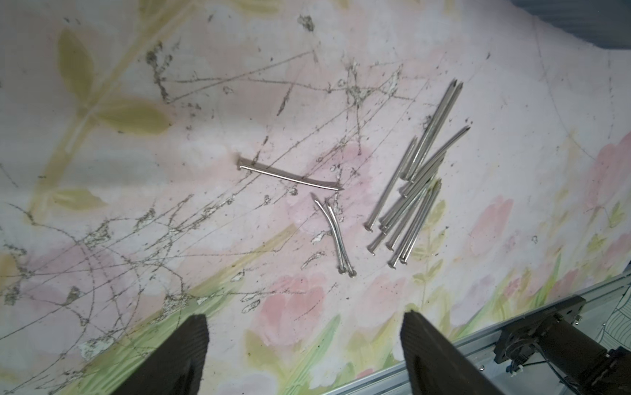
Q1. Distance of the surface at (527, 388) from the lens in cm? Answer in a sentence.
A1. The picture puts the surface at (527, 388) at a depth of 56cm.

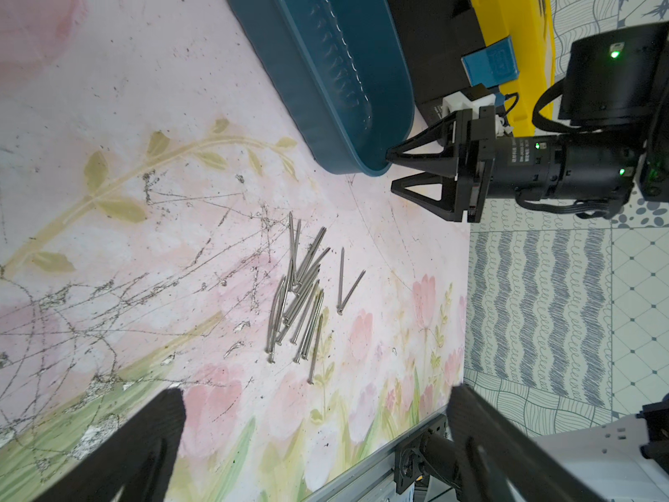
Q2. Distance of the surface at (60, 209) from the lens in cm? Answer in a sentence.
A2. The picture puts the surface at (60, 209) at a depth of 16cm.

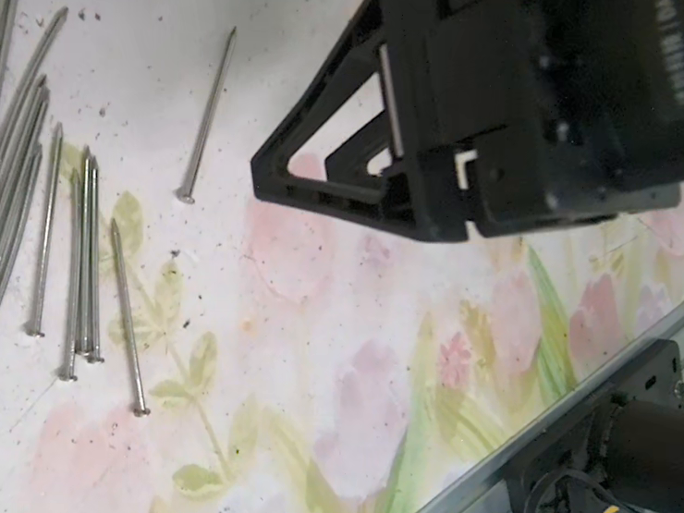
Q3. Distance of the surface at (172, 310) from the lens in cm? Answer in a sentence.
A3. The picture puts the surface at (172, 310) at a depth of 25cm.

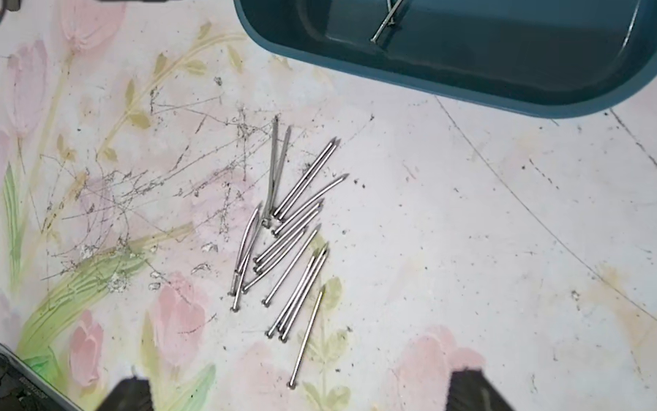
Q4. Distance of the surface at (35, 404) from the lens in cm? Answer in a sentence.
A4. The picture puts the surface at (35, 404) at a depth of 52cm.

